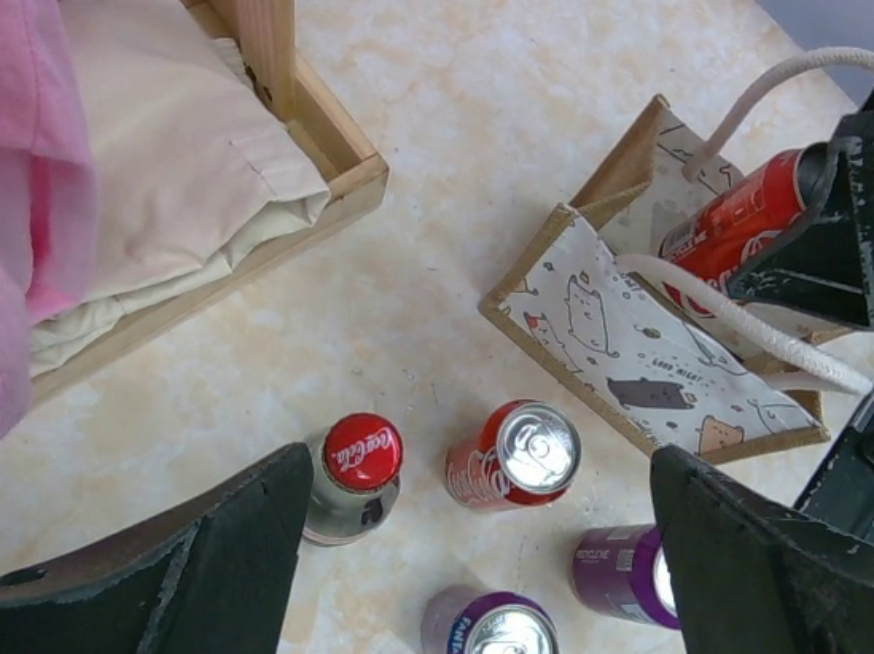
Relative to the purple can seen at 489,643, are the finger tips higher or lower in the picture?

Higher

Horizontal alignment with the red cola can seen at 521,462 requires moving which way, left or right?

Right

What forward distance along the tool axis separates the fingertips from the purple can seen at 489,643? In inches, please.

~1.0 inches

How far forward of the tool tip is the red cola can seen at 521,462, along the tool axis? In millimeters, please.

~117 millimeters

